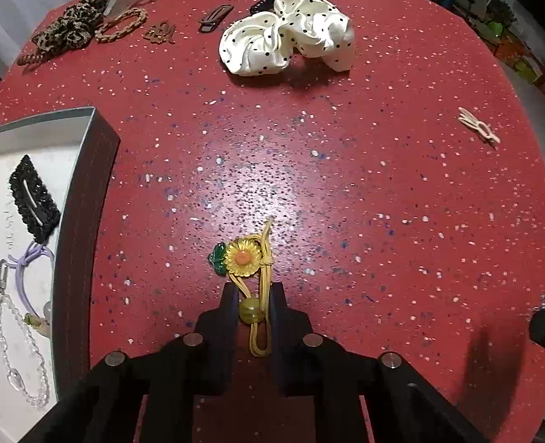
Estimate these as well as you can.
1. Report the depth value at the surface at x=207, y=103. Report lengths in inches.
6.0
2. How far from the camera would you say the surface at x=180, y=170 is (inches)?
5.5
3. Which is closer to where the photo was taken from, the surface at x=273, y=22 or the surface at x=117, y=246?
surface at x=117, y=246
4. From this vantage point, how far off is the surface at x=135, y=317 (inches)?
4.6
5. What is the distance between the camera and the surface at x=441, y=292 (inches)?
5.4
6. Estimate the distance from the camera to the surface at x=247, y=425. Report lengths in inches.
4.3
